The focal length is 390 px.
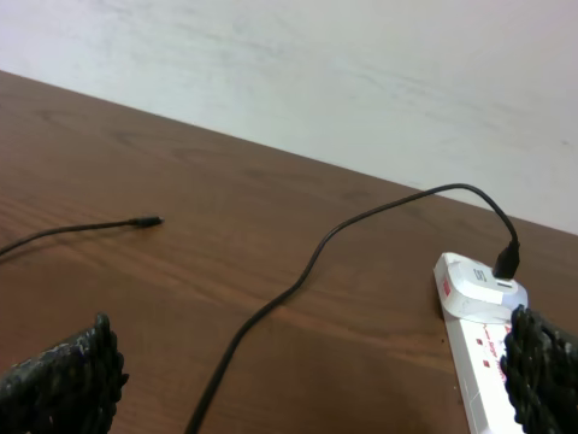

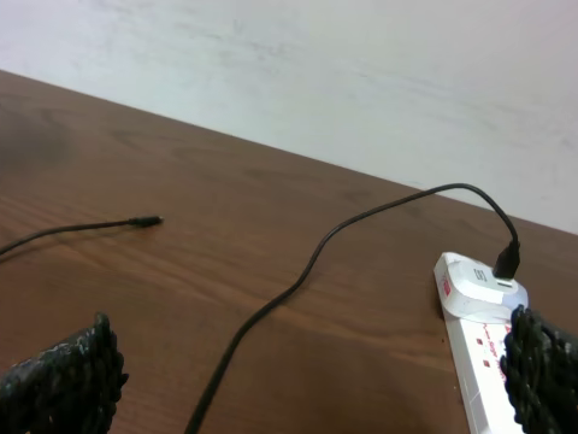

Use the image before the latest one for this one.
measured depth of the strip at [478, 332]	32.5 centimetres.
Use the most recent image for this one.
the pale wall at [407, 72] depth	53.6 centimetres.
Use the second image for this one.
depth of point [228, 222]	42.2 centimetres.
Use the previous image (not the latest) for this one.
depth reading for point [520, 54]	49.8 centimetres.
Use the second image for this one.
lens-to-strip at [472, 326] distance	33.0 centimetres.
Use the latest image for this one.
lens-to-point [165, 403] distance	24.6 centimetres.
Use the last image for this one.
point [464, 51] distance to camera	51.0 centimetres.
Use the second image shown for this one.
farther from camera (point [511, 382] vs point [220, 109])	Point [220, 109].
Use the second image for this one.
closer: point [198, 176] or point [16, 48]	Point [198, 176].
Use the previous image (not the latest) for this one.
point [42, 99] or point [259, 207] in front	Point [259, 207].
